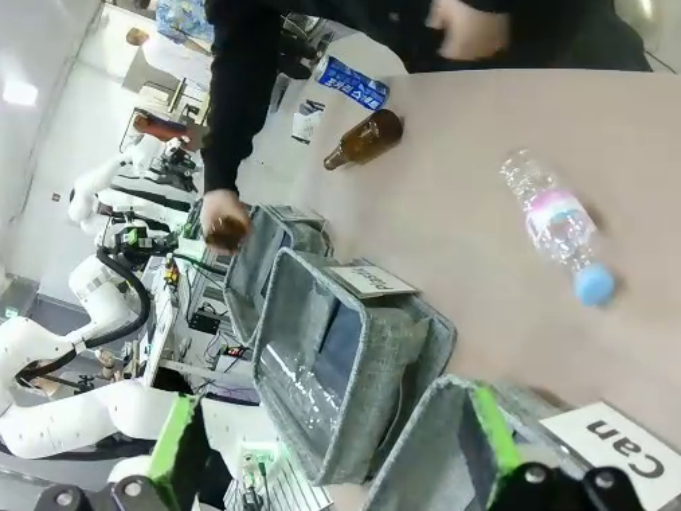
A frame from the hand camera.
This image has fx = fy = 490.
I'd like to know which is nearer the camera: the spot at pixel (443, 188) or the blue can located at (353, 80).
The spot at pixel (443, 188).
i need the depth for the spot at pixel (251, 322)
Roughly 36.5 inches.
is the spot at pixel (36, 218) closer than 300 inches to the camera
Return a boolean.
True
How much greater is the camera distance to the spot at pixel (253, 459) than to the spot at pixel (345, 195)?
Roughly 6.3 inches.
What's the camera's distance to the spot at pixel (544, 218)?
Roughly 14.7 inches.
